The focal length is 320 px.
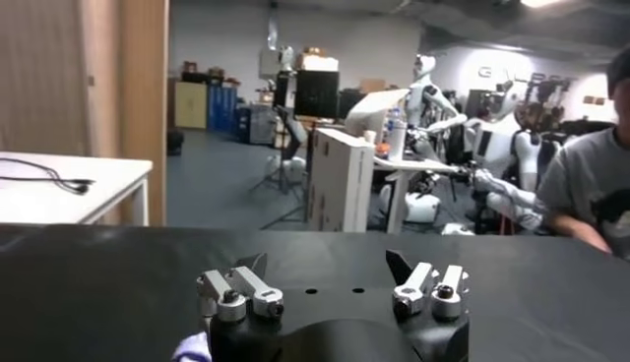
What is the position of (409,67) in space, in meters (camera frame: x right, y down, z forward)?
(1.934, -2.345, 6.592)

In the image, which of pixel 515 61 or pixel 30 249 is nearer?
pixel 30 249

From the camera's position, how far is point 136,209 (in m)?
1.124

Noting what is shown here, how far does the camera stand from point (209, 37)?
6.575 m

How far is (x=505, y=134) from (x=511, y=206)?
17.03 inches

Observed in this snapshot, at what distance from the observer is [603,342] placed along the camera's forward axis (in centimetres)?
43.5

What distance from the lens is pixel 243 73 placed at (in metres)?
6.719

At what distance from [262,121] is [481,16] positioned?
4670mm

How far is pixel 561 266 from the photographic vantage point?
25.42 inches

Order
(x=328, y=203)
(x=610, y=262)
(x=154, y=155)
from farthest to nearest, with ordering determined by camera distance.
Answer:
(x=154, y=155)
(x=328, y=203)
(x=610, y=262)

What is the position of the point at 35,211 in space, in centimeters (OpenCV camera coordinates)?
(-56.9, 5.9, 65.2)

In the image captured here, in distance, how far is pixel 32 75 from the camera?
5.227ft

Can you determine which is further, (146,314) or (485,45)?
(485,45)

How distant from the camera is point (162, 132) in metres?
1.888

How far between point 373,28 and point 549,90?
15.906ft

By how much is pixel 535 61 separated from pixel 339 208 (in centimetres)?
674.0

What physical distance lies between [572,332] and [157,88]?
6.740 ft

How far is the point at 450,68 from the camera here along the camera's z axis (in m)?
6.439

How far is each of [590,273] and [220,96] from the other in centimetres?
703.3

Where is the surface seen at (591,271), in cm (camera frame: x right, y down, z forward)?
(55.1, 17.7, 64.0)

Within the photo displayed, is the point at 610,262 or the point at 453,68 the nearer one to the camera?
the point at 610,262

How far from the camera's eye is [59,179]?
830mm

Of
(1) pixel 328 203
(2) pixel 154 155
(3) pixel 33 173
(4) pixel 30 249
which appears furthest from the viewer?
(2) pixel 154 155
